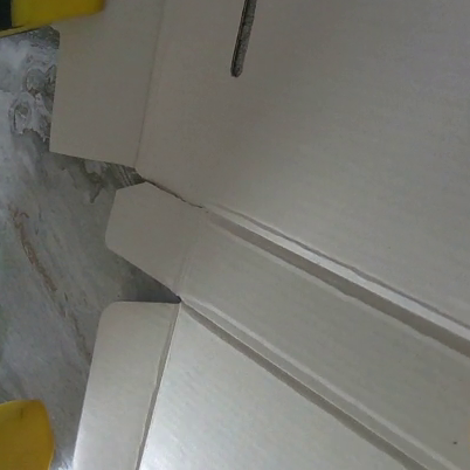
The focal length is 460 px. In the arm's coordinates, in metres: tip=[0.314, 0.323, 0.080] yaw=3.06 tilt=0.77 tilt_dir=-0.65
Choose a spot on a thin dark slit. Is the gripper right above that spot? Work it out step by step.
Thin dark slit: pixel (240, 67)
Going straight down, the gripper lands at: (385, 348)
Offset right in the image ≈ -0.052 m
Offset up in the image ≈ 0.095 m
Image right, in the arm's axes = (cos(yaw), sin(yaw)) = (cos(3.06), sin(3.06)) = (-0.997, 0.082)
Image up, in the arm's axes = (-sin(yaw), cos(yaw)) = (-0.082, -0.997)
Move = offset right × image right + offset up × image up = -0.052 × (-0.997, 0.082) + 0.095 × (-0.082, -0.997) = (0.044, -0.099) m
Goal = tip + move = (0.314, 0.323) + (0.044, -0.099) = (0.358, 0.224) m
Length of the move = √(0.044² + (-0.099)²) = 0.108 m
Lined up (within 0.02 m)? 0.108 ≥ 0.02, so no
